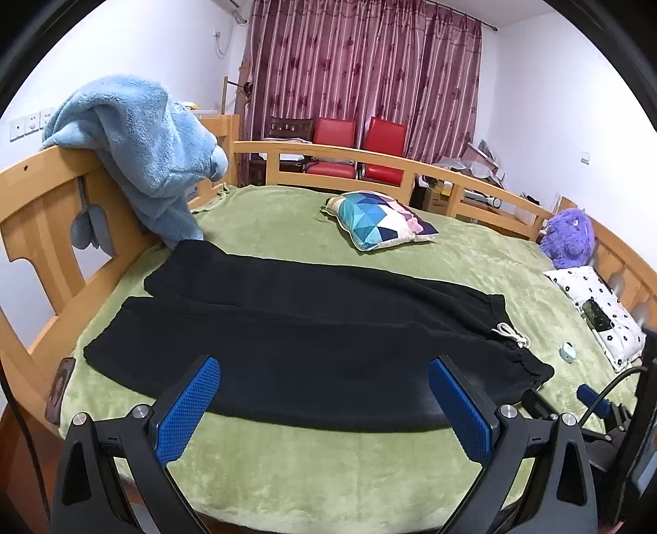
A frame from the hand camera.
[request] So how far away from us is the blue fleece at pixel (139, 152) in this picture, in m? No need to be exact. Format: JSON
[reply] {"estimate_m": 0.34}
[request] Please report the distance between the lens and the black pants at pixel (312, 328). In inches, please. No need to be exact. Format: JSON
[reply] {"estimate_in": 18}
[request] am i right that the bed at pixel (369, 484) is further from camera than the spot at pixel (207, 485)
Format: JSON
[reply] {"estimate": true}
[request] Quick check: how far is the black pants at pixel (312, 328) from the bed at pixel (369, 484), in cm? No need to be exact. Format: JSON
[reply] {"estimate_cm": 28}
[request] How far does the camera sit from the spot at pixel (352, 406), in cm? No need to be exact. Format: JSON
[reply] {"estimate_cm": 35}
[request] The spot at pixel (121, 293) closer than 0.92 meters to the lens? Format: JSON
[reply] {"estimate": true}
